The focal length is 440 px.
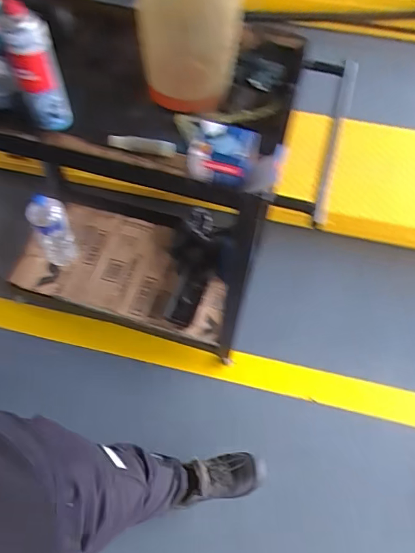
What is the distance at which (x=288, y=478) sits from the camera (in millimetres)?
1339

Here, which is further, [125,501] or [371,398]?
[371,398]

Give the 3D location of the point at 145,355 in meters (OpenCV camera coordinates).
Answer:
(-0.207, 0.260, 1.466)

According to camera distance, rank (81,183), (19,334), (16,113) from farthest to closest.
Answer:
(81,183), (19,334), (16,113)

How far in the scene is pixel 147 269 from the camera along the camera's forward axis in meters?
1.538

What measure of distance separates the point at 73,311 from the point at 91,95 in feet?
2.721

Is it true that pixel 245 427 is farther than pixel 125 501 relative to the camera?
Yes

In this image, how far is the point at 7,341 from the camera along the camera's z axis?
1531mm

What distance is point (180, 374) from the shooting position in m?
1.436

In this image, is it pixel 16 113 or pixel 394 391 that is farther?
pixel 394 391

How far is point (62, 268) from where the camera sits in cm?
151.8

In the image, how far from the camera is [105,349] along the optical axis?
148.1 centimetres

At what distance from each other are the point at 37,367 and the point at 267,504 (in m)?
0.844

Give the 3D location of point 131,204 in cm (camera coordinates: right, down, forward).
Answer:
(-28.6, -27.1, 164.7)

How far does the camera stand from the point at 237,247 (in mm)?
1422

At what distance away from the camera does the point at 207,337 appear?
1.395m

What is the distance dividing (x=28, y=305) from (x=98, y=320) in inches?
11.25

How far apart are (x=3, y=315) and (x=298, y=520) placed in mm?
1169

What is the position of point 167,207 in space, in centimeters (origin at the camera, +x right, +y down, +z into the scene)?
(-14.9, -25.4, 160.6)

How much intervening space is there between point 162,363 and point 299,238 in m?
0.708

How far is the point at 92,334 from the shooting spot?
1.501 meters

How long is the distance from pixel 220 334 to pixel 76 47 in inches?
34.54

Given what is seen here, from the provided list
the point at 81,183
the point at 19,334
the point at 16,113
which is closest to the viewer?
the point at 16,113
